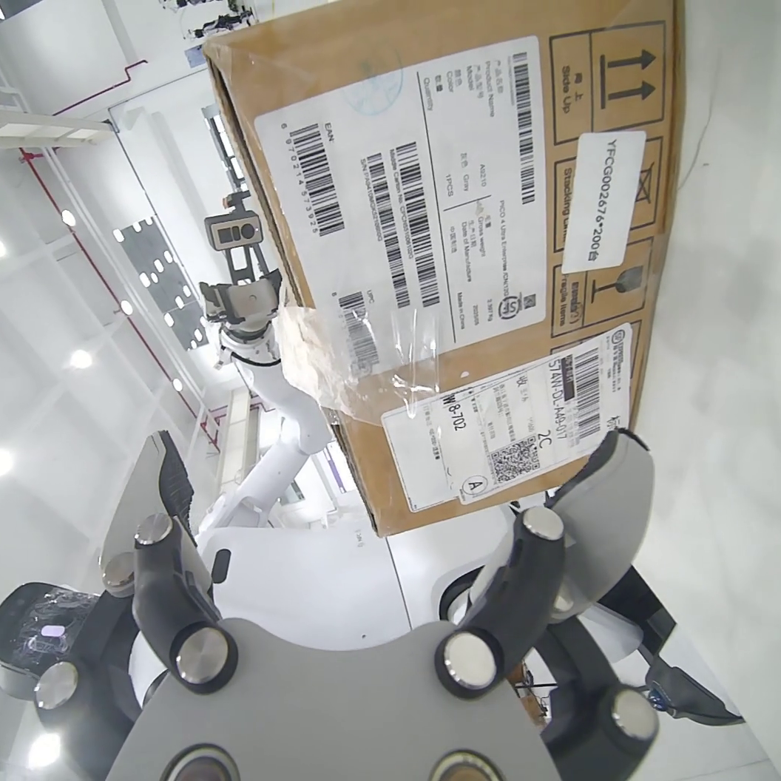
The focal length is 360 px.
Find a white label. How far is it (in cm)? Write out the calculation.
Pixel: (609, 158)
Opposite edges: (594, 269), (612, 132)
Apparent size = √((612 - 594)² + (269 - 132)²) = 138 px
Actual size ≈ 5.2 cm
Depth = focal length × actual size / apparent size = 360 × 5.2 / 138 = 13.6 cm
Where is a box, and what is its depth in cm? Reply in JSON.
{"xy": [404, 142], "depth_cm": 11.7}
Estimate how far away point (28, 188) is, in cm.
418.3
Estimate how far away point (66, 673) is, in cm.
6.5
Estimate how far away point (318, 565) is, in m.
0.54
